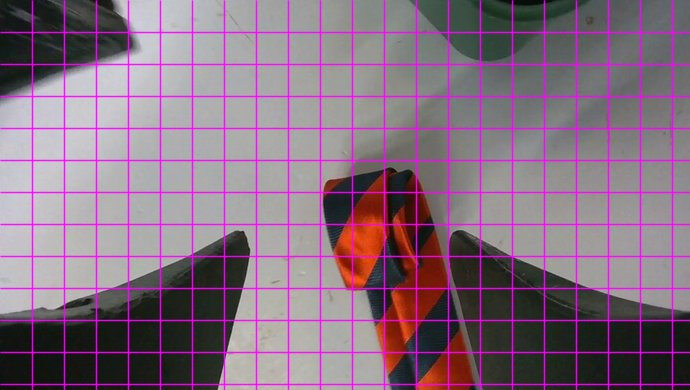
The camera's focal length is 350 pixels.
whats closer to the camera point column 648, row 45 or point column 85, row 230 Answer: point column 648, row 45
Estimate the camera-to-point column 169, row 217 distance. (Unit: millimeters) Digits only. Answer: 242
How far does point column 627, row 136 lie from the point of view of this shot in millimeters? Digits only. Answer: 183
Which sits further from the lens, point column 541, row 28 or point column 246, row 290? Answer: point column 246, row 290
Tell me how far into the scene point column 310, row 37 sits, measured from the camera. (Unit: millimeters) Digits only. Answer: 213
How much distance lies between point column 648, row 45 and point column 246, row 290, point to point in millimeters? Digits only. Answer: 269
